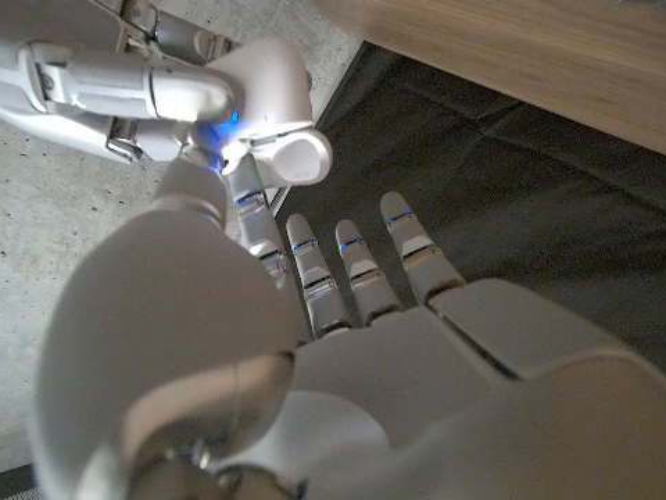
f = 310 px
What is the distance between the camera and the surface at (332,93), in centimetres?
81.9 cm
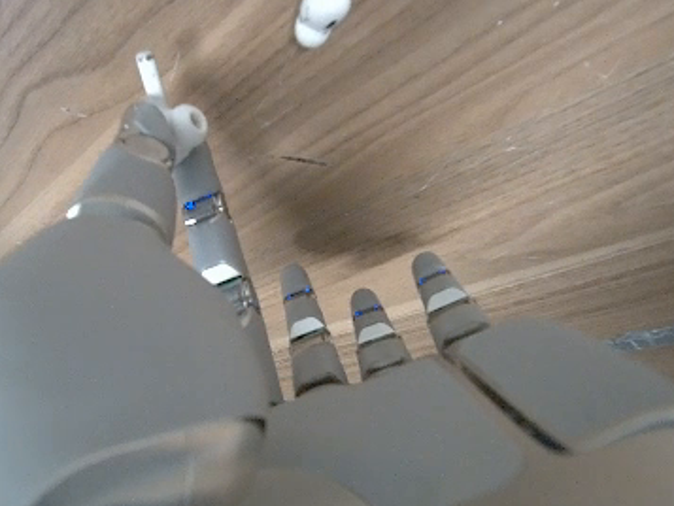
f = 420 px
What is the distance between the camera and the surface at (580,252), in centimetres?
22.7 cm
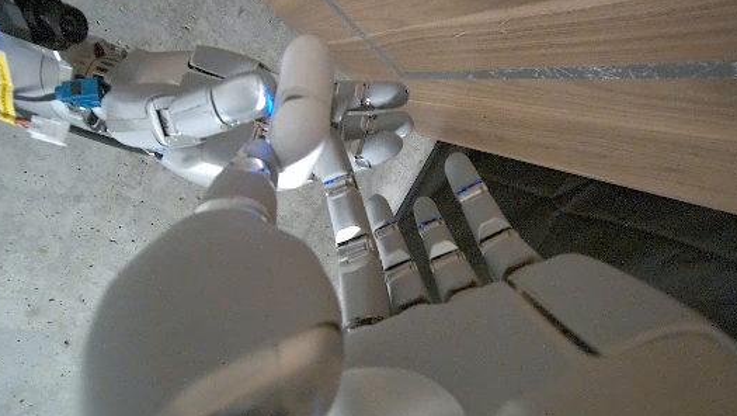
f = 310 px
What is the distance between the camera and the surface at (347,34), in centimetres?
53.3 cm
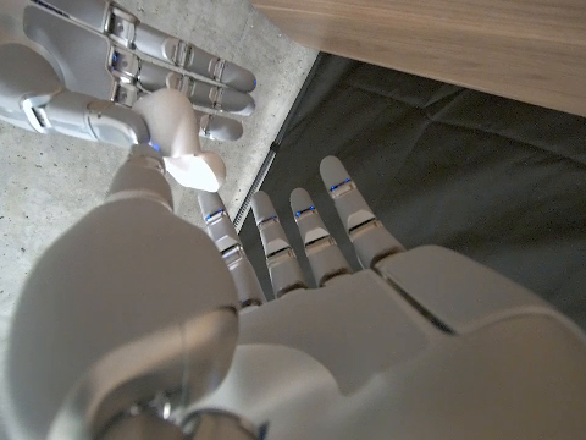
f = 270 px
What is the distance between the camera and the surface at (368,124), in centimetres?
64.7 cm
